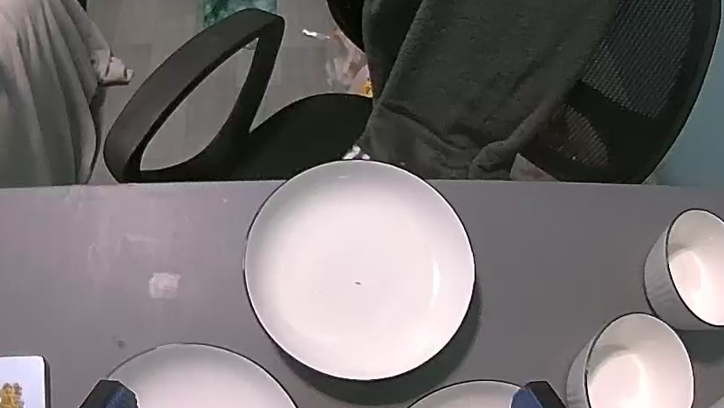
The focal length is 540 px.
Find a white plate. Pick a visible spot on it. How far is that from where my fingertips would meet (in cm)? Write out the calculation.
Where the fingertips would meet: at (319, 380), depth ≈ 13.1 cm
White plate: at (360, 263), depth ≈ 39.0 cm
Ahead = object depth - fingertip depth = 39.0 - 13.1 = 25.9 cm
Right of the fingertips ≈ 3.0 cm
Down from the fingertips ≈ -1.8 cm
Straight-line distance = √(ahead² + right² + down²) = √(25.9² + 3.0² + (-1.8)²) = 26.1 cm
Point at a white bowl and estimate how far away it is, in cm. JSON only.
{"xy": [631, 382], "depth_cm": 36.5}
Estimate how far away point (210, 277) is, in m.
0.393
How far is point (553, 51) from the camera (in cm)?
47.9
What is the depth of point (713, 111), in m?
0.607
